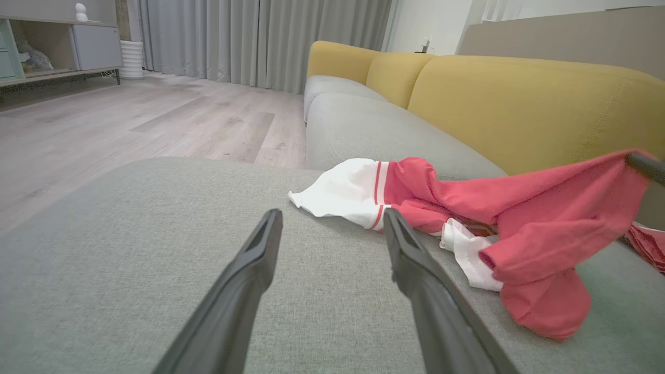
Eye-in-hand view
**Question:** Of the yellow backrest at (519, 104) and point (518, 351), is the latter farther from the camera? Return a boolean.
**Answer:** False

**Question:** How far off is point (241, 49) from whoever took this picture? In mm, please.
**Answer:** 3057mm

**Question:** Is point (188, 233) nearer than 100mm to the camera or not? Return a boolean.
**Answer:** False

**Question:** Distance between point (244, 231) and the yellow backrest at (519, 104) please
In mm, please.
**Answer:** 918mm

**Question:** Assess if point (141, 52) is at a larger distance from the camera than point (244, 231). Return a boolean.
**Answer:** True

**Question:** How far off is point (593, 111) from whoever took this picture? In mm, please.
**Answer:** 582mm

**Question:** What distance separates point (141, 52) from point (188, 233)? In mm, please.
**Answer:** 3142mm

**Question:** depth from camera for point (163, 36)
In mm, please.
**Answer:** 2877mm

